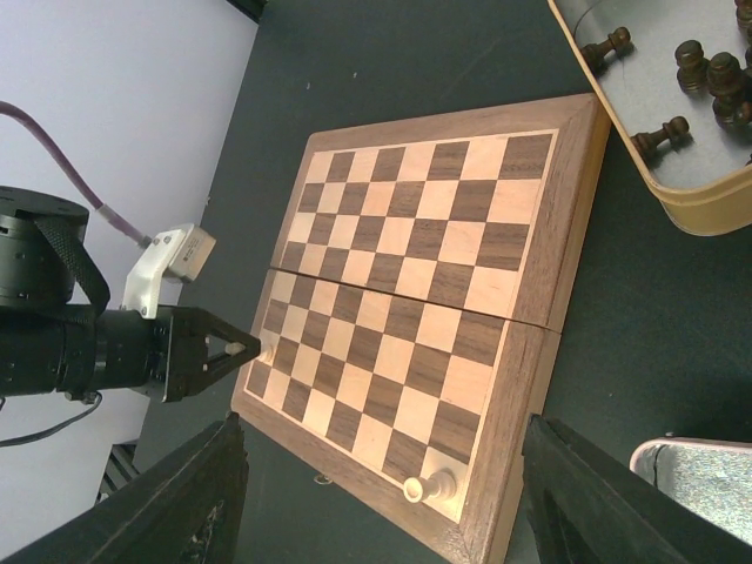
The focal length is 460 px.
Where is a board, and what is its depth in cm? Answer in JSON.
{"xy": [411, 311], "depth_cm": 32.2}
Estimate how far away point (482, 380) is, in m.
0.273
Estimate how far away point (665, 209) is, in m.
0.236
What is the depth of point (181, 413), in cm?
56.8
